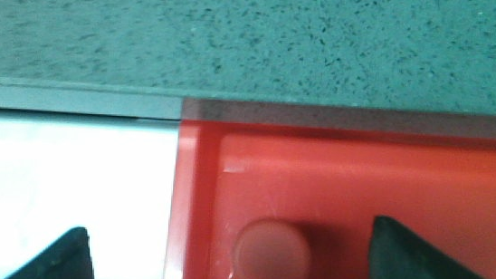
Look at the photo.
- How far does the camera sit from the red tray at x=325, y=181?
- ~11.3 inches
- For alignment with the red tray at x=325, y=181, is a left correction of the hand required?
- no
